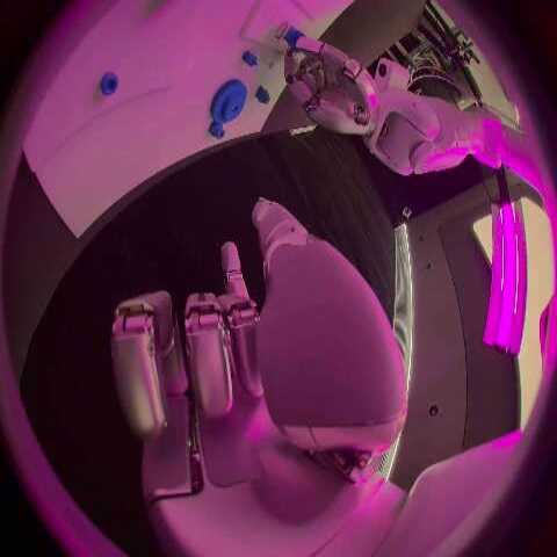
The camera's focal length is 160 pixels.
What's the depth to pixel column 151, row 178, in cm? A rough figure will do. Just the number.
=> 17
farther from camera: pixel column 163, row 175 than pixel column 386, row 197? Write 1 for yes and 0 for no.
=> 0
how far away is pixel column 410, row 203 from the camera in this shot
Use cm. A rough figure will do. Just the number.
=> 200
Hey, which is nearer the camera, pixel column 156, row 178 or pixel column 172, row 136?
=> pixel column 172, row 136
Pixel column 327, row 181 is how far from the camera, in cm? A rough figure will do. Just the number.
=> 118
